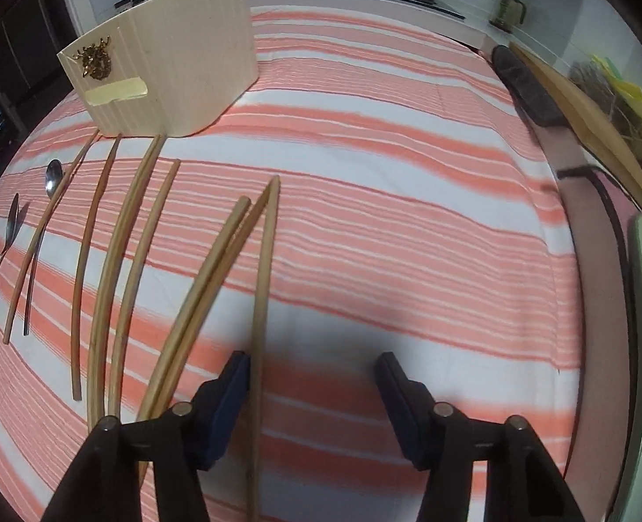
Q1. Give a pixel on any chopsticks, and its distance along the optical axis in millimetres. Format: JSON
A1. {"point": [138, 261], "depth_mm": 135}

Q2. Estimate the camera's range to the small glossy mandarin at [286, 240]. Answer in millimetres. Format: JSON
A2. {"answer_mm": null}

Q3. 160 mm: is the spot at pixel [440, 365] farther than that from the camera? Format: JSON
A3. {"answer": false}

